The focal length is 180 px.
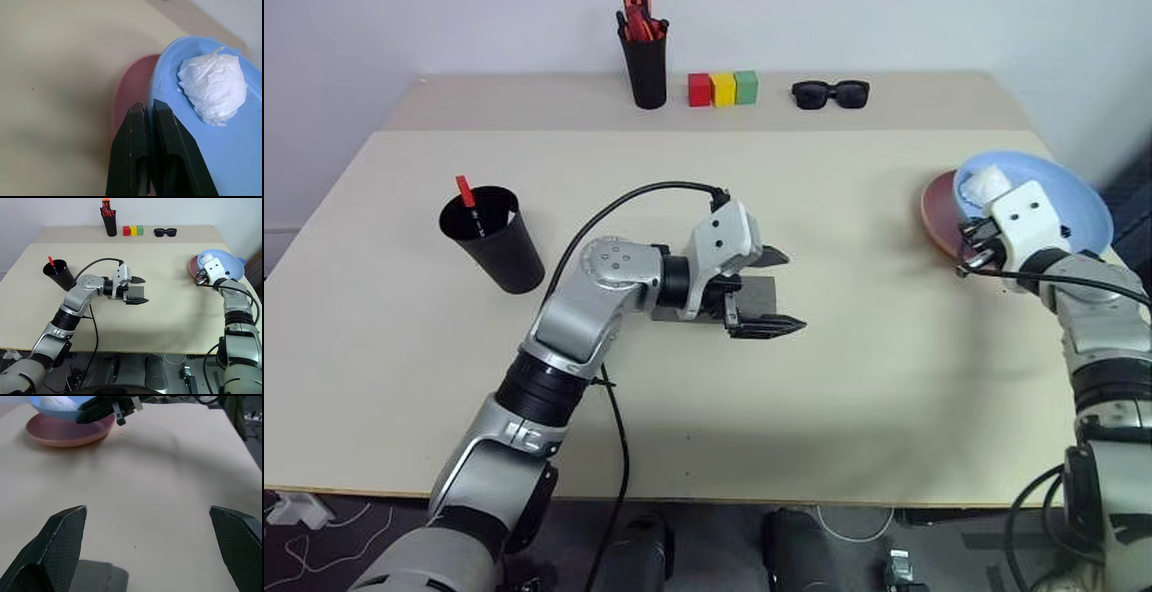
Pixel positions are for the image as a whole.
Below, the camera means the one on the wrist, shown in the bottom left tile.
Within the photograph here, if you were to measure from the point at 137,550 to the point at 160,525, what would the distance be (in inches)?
1.75

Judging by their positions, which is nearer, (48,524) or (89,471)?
(48,524)

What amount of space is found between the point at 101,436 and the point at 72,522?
316mm

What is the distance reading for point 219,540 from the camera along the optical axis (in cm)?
9.1

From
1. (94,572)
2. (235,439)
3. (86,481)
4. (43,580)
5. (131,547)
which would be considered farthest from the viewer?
(235,439)

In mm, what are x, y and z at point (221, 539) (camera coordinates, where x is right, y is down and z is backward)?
(46, 23, -89)

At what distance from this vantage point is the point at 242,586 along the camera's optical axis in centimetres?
7.1

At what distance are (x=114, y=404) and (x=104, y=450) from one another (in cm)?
8.7

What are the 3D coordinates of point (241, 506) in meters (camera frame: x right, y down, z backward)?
(0.151, 0.017, -0.240)

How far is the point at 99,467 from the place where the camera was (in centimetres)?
31.2

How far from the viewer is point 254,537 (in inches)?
2.58

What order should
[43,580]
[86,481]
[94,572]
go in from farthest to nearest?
1. [86,481]
2. [94,572]
3. [43,580]

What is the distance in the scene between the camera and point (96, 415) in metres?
0.326

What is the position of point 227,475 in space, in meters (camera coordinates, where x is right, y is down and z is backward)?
(0.157, -0.030, -0.287)

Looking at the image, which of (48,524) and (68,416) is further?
(68,416)

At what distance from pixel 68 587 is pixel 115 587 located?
85 millimetres

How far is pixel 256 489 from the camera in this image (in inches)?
10.40

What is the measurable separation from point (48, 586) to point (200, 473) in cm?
28.1

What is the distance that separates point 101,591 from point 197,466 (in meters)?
0.250

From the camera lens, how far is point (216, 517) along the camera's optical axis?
96 millimetres

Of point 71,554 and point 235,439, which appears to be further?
point 235,439

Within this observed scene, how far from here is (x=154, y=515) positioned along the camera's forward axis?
23.4 cm

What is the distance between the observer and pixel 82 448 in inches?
14.09
